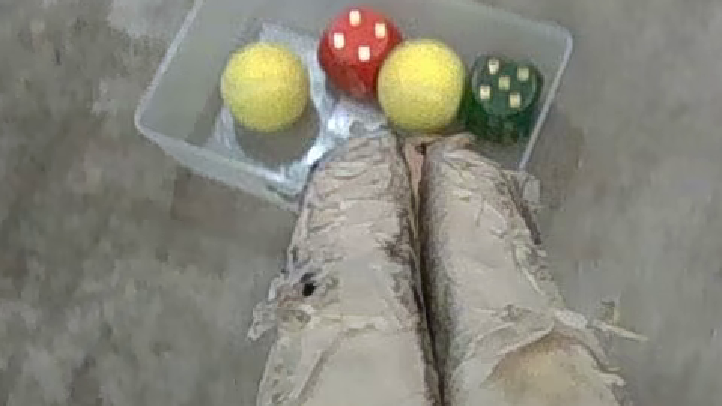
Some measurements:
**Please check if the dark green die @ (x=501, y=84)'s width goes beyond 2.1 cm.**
Yes

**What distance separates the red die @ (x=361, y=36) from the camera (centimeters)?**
About 70.4 cm

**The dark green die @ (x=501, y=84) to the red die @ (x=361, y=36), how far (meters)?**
About 0.108 m

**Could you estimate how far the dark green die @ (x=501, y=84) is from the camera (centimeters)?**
About 67.9 cm

